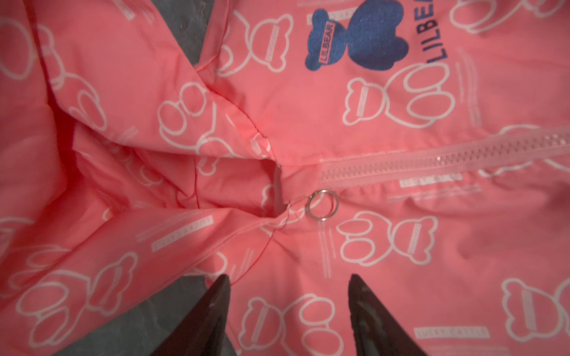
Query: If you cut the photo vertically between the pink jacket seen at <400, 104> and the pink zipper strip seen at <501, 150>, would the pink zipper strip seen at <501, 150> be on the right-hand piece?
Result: yes
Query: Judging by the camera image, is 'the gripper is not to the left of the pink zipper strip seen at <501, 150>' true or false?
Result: false
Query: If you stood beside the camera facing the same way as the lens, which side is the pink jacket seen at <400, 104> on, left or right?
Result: right
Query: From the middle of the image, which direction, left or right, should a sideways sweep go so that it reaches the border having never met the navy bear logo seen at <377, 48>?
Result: left
